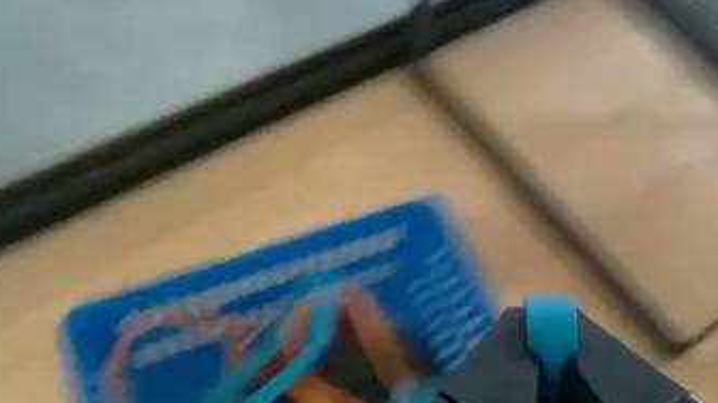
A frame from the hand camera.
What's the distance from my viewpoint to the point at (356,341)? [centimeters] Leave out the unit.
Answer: 27.3
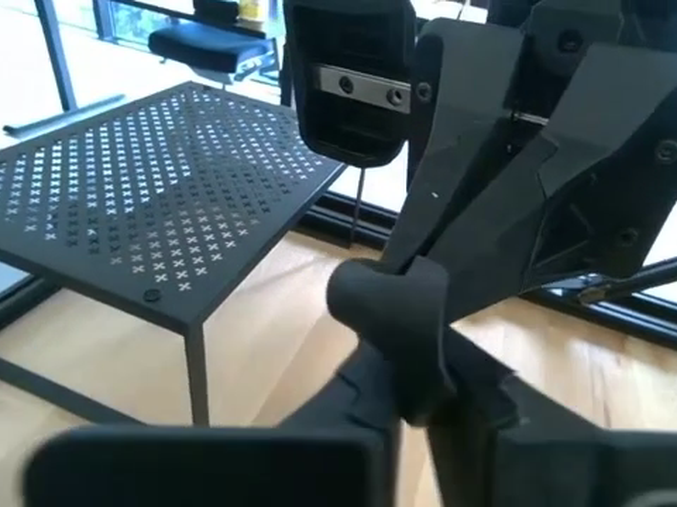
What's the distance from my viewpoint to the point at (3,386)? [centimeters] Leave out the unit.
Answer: 37.3
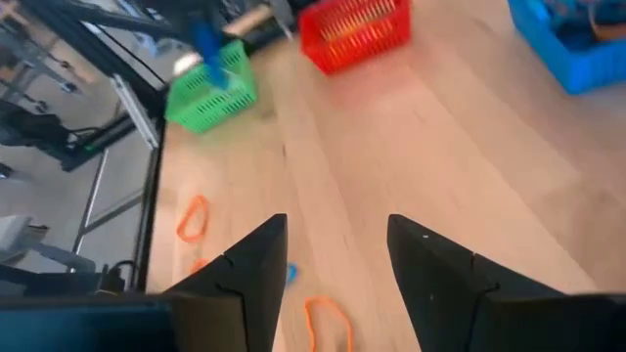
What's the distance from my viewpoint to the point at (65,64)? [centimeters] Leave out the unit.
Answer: 419.6
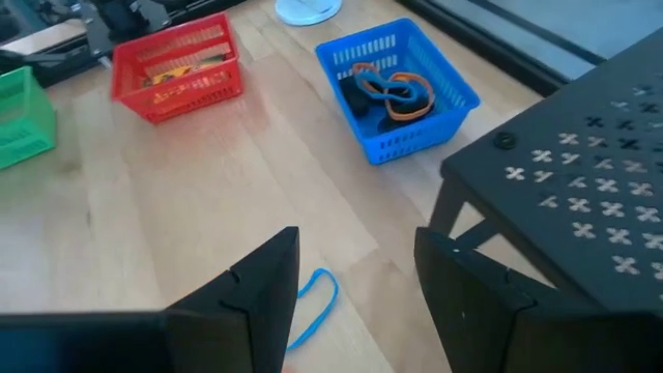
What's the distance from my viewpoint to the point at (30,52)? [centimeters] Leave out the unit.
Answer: 56.5
